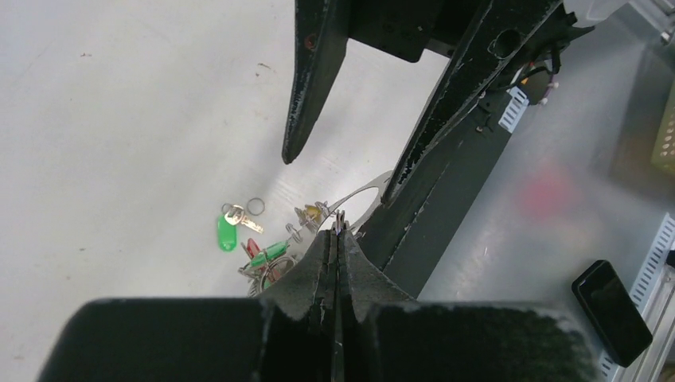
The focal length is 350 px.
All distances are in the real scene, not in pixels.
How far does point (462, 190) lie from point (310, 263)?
0.460 m

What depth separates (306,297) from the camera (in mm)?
77

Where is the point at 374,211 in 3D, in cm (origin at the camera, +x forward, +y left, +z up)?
(49.0, -4.6, -2.5)

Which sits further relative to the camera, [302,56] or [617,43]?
[617,43]

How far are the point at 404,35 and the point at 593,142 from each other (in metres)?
0.581

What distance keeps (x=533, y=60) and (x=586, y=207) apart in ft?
0.884

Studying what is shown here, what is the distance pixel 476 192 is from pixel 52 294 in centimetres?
57.0

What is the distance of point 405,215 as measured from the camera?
0.499m

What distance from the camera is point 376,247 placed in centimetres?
48.7

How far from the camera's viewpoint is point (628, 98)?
1.992 feet

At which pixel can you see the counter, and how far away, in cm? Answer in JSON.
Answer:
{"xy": [119, 120], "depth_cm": 42.5}

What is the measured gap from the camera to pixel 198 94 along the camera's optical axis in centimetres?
44.7

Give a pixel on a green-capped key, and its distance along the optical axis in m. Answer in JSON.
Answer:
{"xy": [227, 232], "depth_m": 0.440}

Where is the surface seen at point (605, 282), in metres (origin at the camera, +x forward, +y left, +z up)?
(0.561, -0.433, -0.146)

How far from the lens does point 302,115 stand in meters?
0.148

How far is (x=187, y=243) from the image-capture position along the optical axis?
0.433 metres

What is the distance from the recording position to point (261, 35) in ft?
1.540

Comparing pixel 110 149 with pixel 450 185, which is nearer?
pixel 110 149

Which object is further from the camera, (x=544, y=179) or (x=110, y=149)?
(x=544, y=179)
